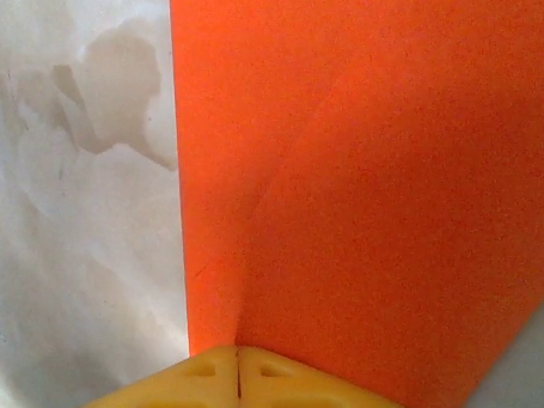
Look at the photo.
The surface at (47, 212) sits 5 inches from the camera.
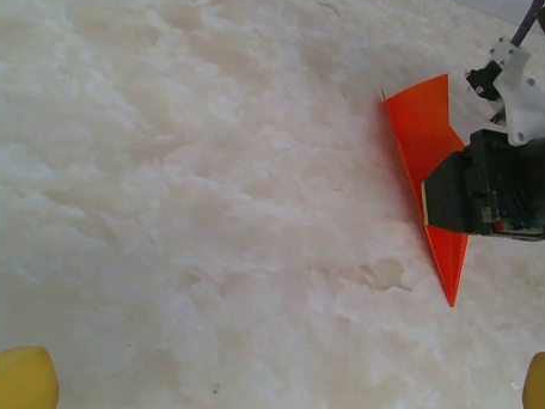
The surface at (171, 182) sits 13 inches from the camera.
